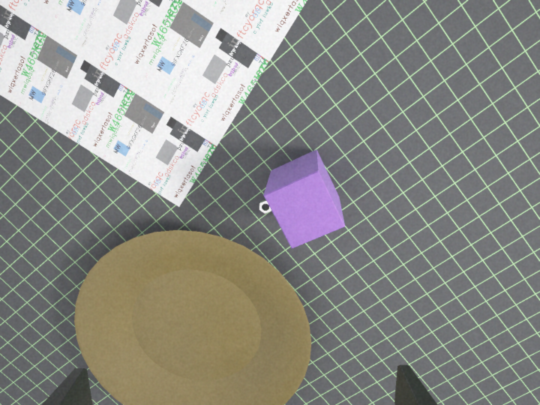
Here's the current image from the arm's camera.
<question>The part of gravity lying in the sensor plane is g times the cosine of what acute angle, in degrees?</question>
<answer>70°.</answer>
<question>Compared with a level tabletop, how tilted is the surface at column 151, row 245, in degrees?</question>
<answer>25°.</answer>
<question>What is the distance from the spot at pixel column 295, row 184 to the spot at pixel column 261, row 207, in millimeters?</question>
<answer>75 millimetres.</answer>
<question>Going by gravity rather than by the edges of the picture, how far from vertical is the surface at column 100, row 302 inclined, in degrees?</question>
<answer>65°.</answer>
